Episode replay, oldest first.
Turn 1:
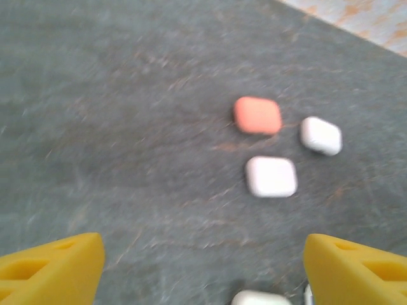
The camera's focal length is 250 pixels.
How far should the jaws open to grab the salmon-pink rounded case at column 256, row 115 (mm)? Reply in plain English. The estimated width of the salmon-pink rounded case at column 256, row 115 is 44 mm.
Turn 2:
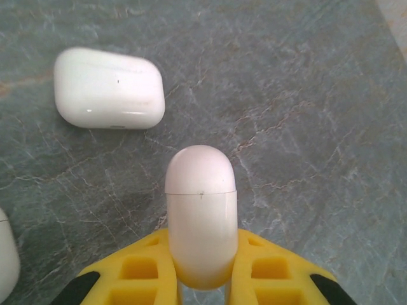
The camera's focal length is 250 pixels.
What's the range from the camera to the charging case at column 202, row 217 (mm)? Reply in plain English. Looking through the camera, the charging case at column 202, row 217 is about 66 mm away.
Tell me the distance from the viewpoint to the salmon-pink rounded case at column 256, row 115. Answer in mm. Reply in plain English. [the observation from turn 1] The depth at the salmon-pink rounded case at column 256, row 115 is 291 mm.
